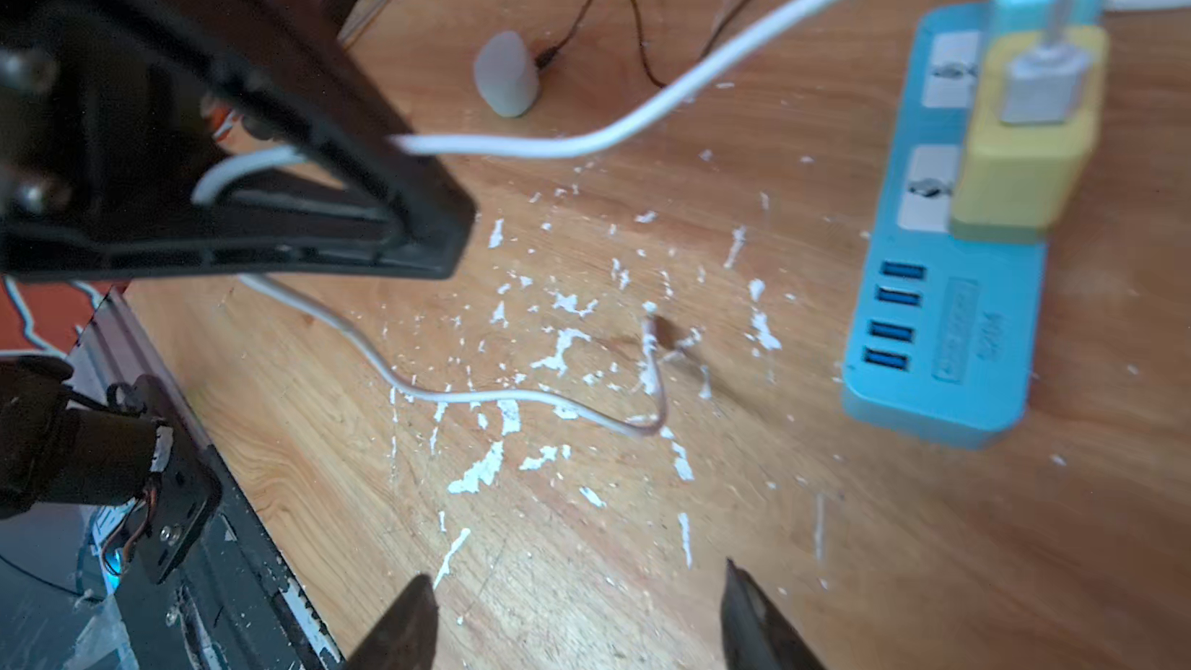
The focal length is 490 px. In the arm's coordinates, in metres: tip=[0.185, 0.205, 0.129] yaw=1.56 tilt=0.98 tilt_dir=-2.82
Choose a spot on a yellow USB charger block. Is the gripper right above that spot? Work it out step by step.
Yellow USB charger block: pixel (1022, 163)
Spot straight below the gripper: (715, 585)
Gap right in the image ≈ 0.107 m
Gap up in the image ≈ 0.097 m
Image right, in the arm's axes = (cos(yaw), sin(yaw)) = (cos(1.56), sin(1.56)) = (0.011, 1.000)
Image up, in the arm's axes = (-sin(yaw), cos(yaw)) = (-1.000, 0.011)
Move = gap right × image right + gap up × image up = 0.107 × (0.011, 1.000) + 0.097 × (-1.000, 0.011) = (-0.096, 0.108) m
New position = tip + move = (0.185, 0.205) + (-0.096, 0.108) = (0.089, 0.313) m
Distance to move = √((-0.096)² + 0.108²) = 0.144 m
Lined up (within 0.02 m)? 0.144 ≥ 0.02, so no
